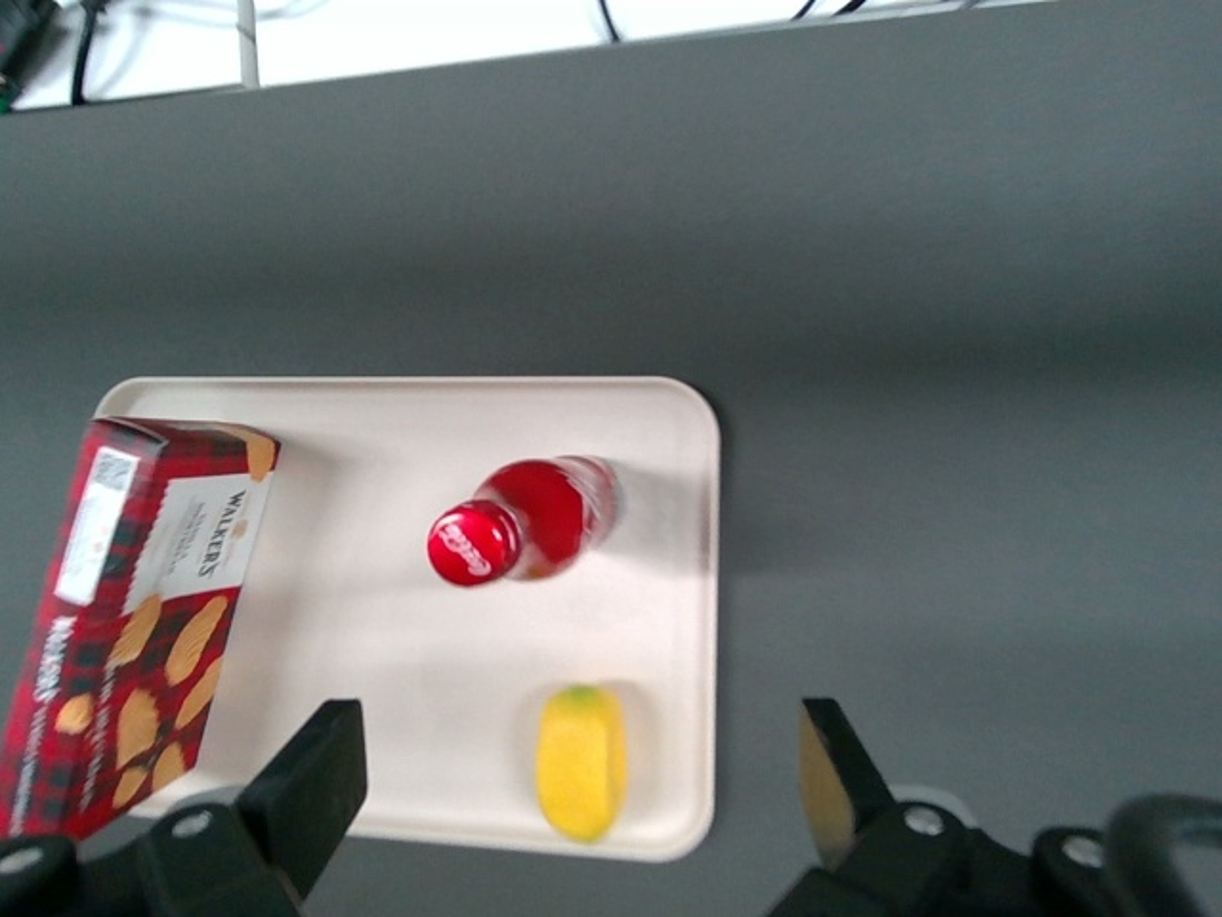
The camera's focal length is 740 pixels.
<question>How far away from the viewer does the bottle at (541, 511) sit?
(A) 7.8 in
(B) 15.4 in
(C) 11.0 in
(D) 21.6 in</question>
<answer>C</answer>
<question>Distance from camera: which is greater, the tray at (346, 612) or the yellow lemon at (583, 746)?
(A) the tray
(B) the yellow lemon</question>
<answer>A</answer>
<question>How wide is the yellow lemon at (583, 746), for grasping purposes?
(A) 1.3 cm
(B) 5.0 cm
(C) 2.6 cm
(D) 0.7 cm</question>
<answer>B</answer>
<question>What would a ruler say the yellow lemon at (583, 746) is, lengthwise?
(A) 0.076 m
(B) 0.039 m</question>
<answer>A</answer>
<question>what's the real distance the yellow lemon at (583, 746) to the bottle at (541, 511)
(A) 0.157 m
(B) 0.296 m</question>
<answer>A</answer>
